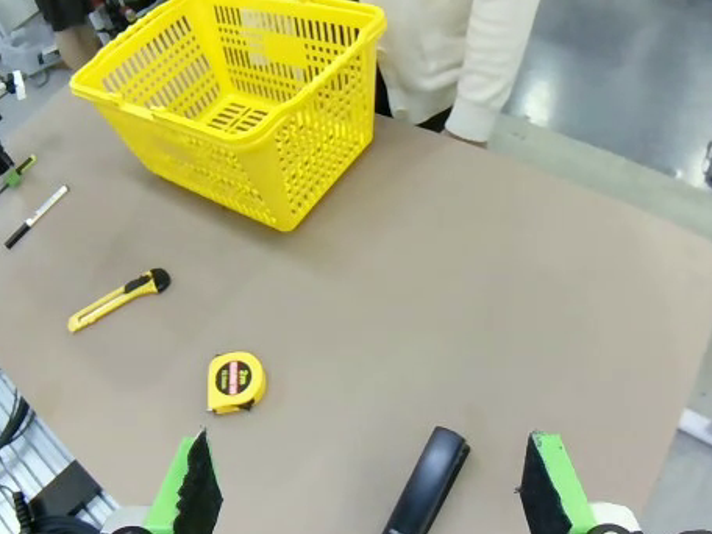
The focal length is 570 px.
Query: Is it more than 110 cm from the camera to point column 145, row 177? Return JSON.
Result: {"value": false}
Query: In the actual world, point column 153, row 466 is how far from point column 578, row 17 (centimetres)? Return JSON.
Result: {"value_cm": 273.9}
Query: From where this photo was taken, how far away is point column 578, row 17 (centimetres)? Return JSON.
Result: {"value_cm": 246.1}
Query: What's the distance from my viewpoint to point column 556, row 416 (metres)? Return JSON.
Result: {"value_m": 0.493}
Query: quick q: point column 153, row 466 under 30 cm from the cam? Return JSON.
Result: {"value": false}
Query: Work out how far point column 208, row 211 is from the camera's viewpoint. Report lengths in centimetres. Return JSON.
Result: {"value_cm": 72.2}
